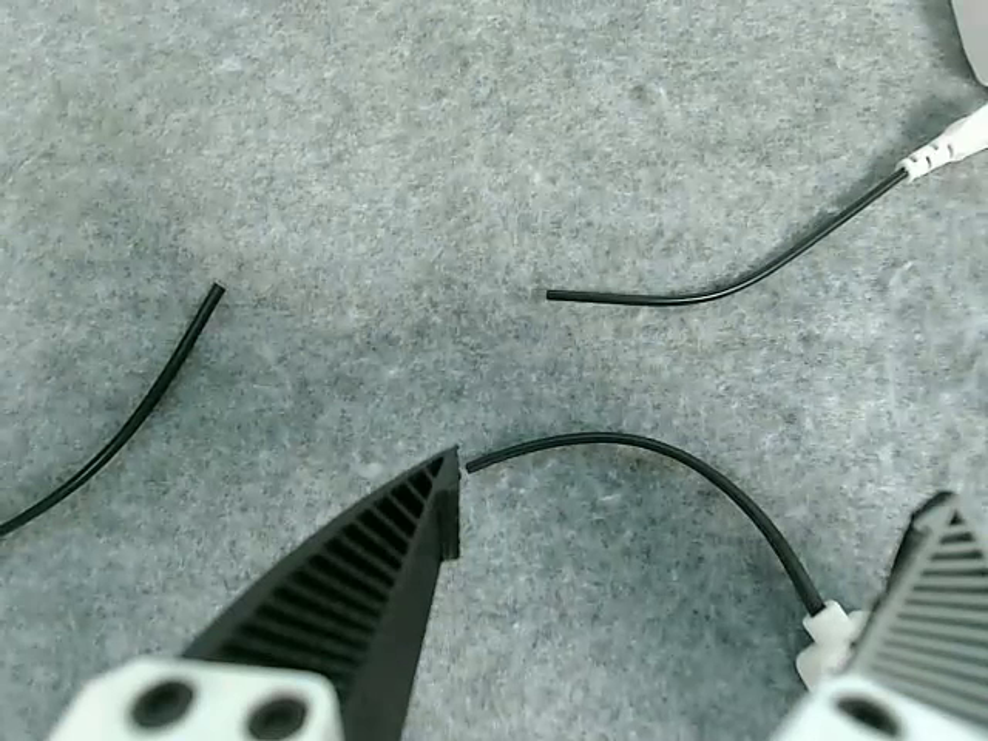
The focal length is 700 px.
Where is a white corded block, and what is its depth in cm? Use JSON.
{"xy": [831, 629], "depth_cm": 19.0}
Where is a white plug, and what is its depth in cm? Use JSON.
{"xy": [965, 138], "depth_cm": 21.8}
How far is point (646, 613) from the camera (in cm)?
20.7
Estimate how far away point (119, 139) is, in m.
0.261
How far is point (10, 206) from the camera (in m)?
0.260
